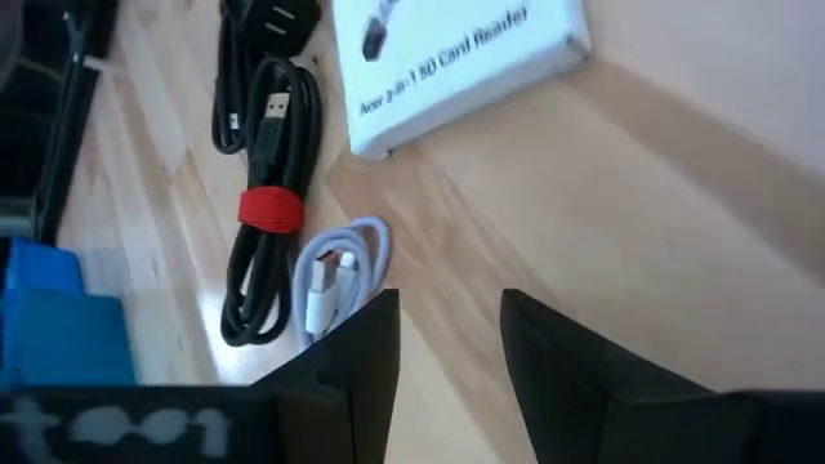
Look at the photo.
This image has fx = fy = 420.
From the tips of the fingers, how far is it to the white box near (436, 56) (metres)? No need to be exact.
approximately 0.08 meters
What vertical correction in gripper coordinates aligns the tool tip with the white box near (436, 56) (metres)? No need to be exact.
0.06 meters up
